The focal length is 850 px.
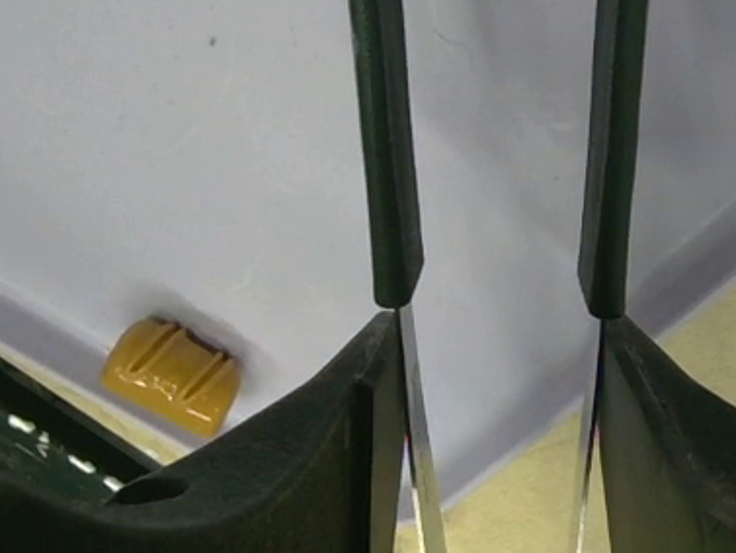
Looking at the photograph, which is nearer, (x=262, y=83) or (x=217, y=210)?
(x=262, y=83)

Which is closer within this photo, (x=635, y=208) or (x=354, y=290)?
(x=635, y=208)

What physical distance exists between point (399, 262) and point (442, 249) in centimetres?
7.1

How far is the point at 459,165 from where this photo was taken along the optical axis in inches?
7.14

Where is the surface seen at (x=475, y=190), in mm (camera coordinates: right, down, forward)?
(24, -19, 184)

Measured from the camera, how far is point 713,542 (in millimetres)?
59

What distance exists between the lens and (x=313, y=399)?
0.105 metres

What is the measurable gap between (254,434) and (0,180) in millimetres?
144

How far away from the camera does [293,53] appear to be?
0.574 ft

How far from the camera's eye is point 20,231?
221 mm

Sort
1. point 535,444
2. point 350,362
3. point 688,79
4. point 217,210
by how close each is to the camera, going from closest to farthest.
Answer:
point 350,362 < point 688,79 < point 217,210 < point 535,444

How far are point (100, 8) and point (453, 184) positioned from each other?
80 mm

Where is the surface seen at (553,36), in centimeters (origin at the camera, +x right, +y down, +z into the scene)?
(3.6, -4.6, 15.9)

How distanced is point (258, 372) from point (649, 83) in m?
0.127

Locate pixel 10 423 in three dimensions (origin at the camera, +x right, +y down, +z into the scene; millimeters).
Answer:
(-102, 42, 269)

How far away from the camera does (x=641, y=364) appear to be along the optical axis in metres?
0.110

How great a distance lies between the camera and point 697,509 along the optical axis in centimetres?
6.4

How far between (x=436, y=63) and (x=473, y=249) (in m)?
0.045

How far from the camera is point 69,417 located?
0.267 m

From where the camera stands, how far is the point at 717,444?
0.273 feet

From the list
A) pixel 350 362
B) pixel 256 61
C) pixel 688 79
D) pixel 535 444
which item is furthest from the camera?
pixel 535 444

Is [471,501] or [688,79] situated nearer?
[688,79]

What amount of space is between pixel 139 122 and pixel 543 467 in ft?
0.454
